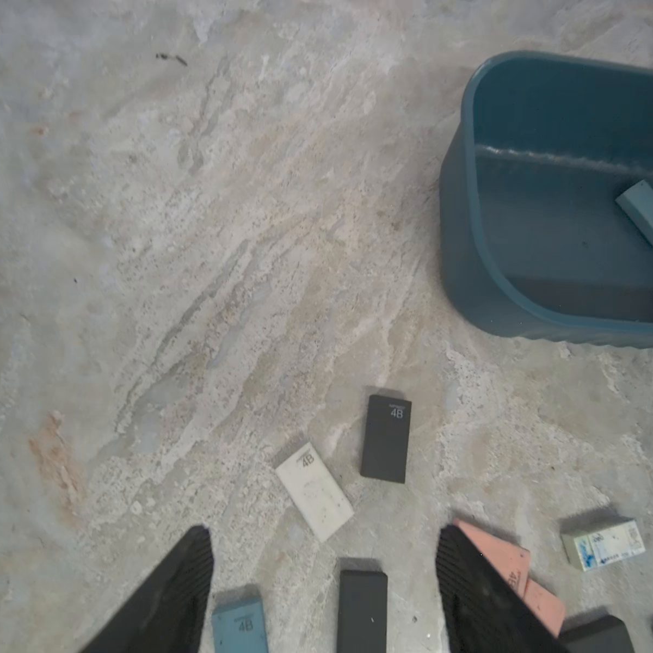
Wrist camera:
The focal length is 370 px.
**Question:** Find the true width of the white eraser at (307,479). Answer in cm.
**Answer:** ~2.4 centimetres.

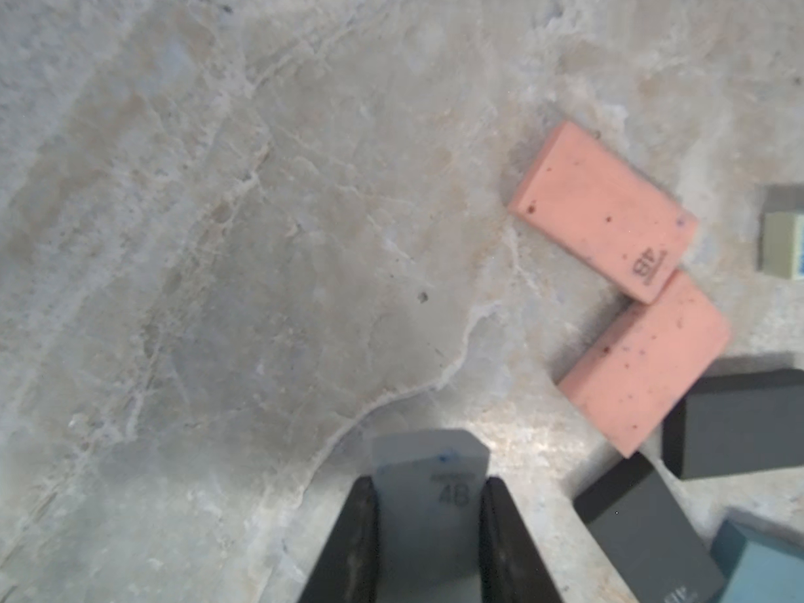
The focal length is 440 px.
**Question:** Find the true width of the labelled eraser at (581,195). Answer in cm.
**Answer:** ~2.4 centimetres.

